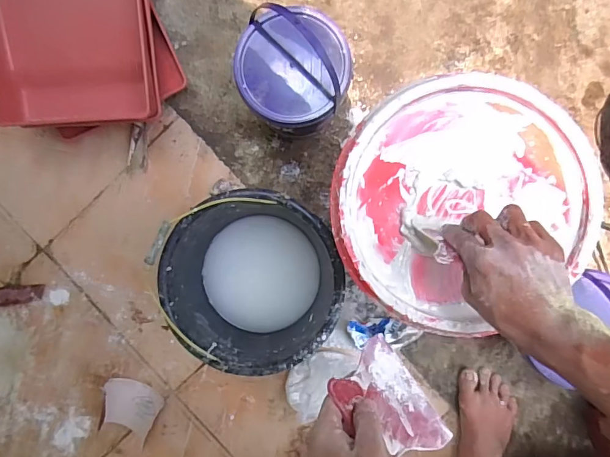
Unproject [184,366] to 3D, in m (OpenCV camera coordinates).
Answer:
(-0.242, 0.279, 0.909)

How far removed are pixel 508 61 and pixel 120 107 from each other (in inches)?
29.59

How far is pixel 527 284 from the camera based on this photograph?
0.400 m

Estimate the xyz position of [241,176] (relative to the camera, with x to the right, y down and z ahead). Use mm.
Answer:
(-127, -103, 897)

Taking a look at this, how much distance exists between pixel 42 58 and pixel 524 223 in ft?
2.714

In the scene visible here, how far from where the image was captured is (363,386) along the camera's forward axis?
453mm

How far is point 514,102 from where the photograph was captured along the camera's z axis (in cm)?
52.6

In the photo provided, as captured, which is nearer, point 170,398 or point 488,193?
point 488,193

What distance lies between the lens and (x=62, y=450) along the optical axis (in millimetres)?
941

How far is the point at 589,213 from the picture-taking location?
1.704 feet

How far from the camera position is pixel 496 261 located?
404 millimetres

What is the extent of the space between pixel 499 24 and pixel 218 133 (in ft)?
1.930

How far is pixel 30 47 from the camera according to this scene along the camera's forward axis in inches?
31.13

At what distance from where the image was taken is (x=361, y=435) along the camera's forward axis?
38.1 cm

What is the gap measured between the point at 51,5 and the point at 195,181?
0.383 metres

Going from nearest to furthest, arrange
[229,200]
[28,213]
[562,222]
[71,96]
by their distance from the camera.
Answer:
[562,222] < [229,200] < [71,96] < [28,213]

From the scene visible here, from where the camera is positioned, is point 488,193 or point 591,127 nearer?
point 488,193

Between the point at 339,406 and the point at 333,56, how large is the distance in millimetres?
518

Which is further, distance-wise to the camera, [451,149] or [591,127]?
[591,127]

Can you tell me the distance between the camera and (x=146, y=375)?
3.023 feet

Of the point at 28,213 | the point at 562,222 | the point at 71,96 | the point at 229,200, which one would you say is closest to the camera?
the point at 562,222

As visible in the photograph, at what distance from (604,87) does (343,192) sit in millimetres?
666

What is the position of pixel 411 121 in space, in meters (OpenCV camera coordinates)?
(0.127, -0.129, 0.542)
